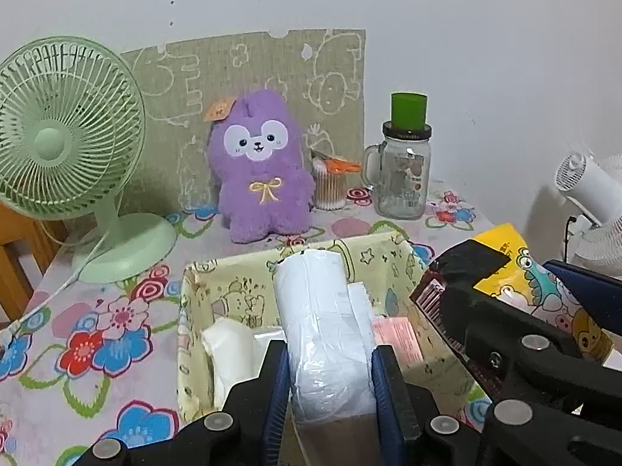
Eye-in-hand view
Quick check: width of the purple plush toy located at (254, 146)?
Options: 5.8 cm | 8.5 cm | 12.4 cm
Answer: 12.4 cm
between the purple plush toy located at (254, 146) and the green desk fan located at (59, 117) which is further from camera
Options: the purple plush toy | the green desk fan
Answer: the purple plush toy
